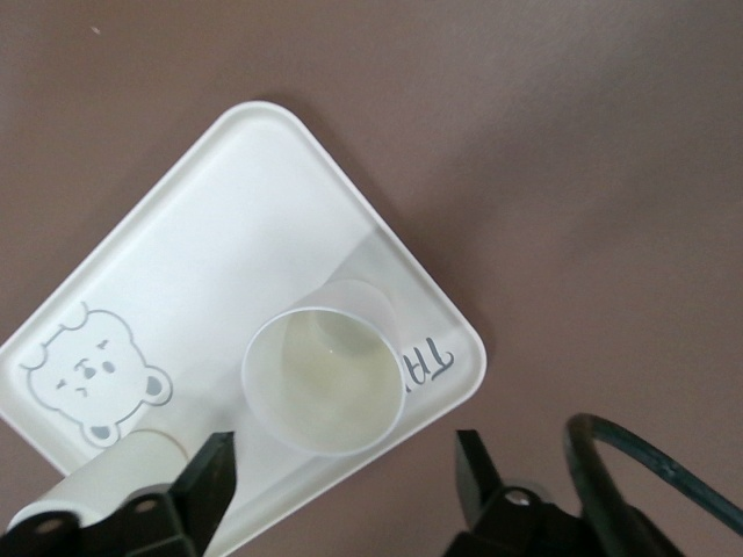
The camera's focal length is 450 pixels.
What is the depth gap between the gripper fingertips and the white cup at (x=323, y=376), along the approach direction only? In cm, please. Just the number.
11.9
How far left/right must the TCP travel to sit in line with the white cup at (x=323, y=376)? In cm, please. Just the number. Count right as positive.
-2.0
